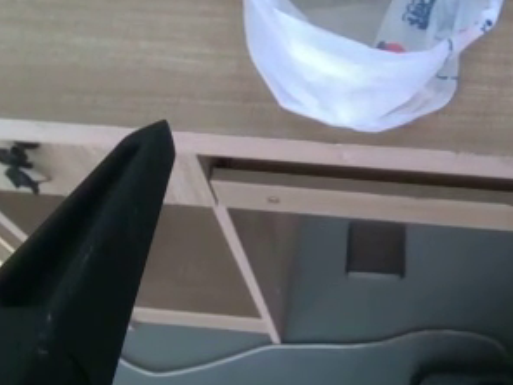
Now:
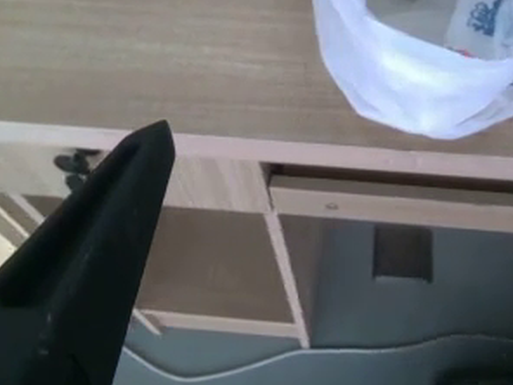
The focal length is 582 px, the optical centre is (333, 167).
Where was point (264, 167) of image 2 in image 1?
[202, 160]
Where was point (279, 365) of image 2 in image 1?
[252, 360]
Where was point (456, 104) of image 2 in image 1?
[376, 97]
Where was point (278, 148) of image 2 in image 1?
[211, 141]
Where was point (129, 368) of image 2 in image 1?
hidden
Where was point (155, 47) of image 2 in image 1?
[92, 41]
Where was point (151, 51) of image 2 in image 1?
[88, 45]
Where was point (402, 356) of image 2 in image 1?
[373, 351]
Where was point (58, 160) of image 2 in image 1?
out of view
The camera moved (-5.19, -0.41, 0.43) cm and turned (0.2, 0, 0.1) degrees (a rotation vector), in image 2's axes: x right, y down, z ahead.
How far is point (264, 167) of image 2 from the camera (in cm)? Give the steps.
Match in image 1: (202, 160)
Lens distortion: small
Corrected for the turn = (202, 160) rotated by (-0.2, 0, -0.1) degrees = (202, 162)
Disparity in x = 202 - 264 = -62 px
Pixels from centre = 202 - 333 = -131 px
Depth = (focal length · move right - pixels from centre · move ahead) / disparity = (582 · (-5.19) - (-131) · 0.43) / (-62) = (-3020.58 - (-56.33)) / (-62) = -2964.25 / (-62) = 47.8 cm
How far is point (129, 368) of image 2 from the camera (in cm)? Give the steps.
Match in image 1: hidden, so can't triangulate
Depth by eye ≈ 101.4 cm
